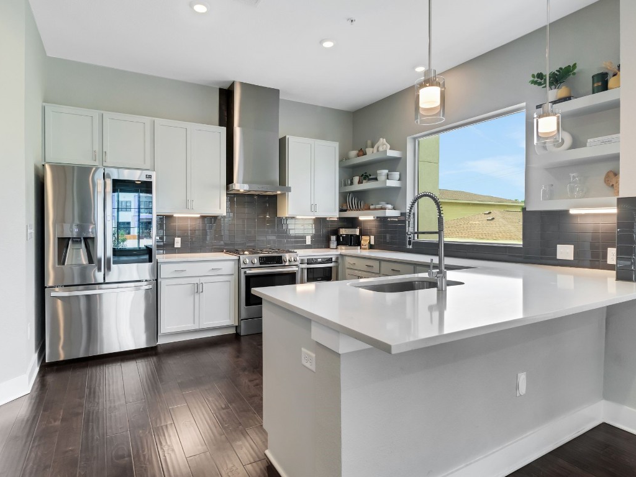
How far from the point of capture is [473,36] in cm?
335

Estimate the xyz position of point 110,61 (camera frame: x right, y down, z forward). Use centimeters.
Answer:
(-215, -183, 381)

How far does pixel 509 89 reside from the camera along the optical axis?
3481 millimetres

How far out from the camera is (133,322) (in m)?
3.54

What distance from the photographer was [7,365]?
8.25 feet

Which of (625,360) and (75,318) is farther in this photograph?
(75,318)

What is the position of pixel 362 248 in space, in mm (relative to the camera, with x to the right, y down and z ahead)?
(614, 144, 5254)

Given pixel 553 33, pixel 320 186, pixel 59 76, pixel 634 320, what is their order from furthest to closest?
1. pixel 320 186
2. pixel 59 76
3. pixel 553 33
4. pixel 634 320

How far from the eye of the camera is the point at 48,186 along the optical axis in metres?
3.10

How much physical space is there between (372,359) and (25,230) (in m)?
2.67

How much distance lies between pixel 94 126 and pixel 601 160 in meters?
4.37

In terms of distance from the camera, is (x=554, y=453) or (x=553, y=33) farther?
(x=553, y=33)

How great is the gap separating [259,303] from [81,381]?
5.98ft

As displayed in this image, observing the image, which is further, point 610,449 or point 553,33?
point 553,33

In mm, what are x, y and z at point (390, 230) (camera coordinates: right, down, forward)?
(937, -108, 4917)

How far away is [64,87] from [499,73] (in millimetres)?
4283

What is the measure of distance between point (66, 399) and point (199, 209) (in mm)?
2213

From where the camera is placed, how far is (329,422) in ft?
4.69

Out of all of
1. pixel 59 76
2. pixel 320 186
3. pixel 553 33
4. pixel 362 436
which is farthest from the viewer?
pixel 320 186

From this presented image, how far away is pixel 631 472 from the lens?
6.34 ft

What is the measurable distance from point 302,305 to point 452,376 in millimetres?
786

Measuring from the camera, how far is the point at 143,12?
9.55 ft

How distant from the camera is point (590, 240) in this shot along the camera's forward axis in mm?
2905
